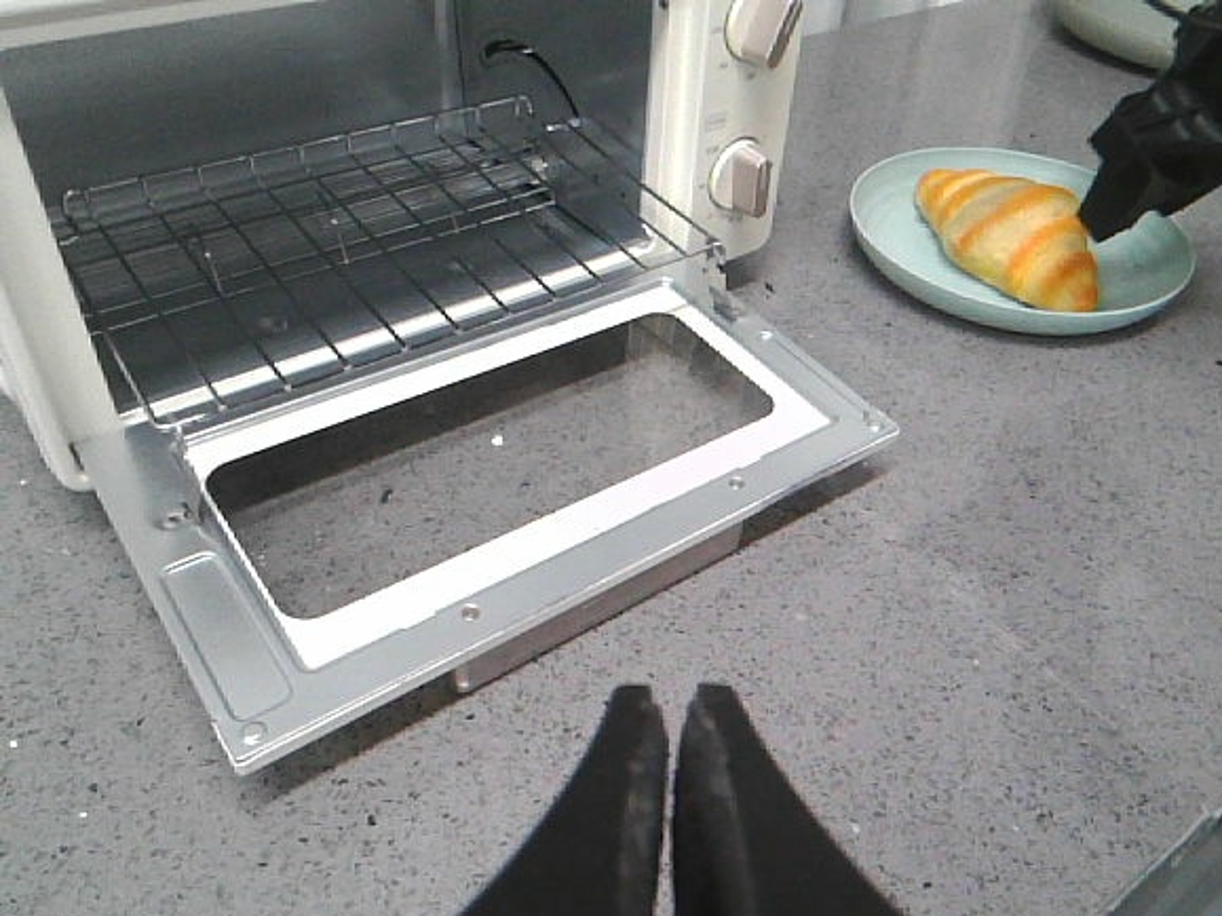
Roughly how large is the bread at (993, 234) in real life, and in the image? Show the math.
True span: about 10.1 cm
Endpoints: (926, 220), (1091, 256)
Apparent span = sqrt((1091 - 926)^2 + (256 - 220)^2) = 169 px
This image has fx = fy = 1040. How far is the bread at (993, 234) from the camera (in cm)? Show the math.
Depth = focal length * true span / apparent span = 1040 * 10.1 / 169 = 62.2 cm
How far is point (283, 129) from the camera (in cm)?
54.4
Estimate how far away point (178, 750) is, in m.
0.347
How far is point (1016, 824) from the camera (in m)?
0.351
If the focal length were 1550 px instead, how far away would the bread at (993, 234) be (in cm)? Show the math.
Depth = focal length * true span / apparent span = 1550 * 10.1 / 169 = 92.6 cm
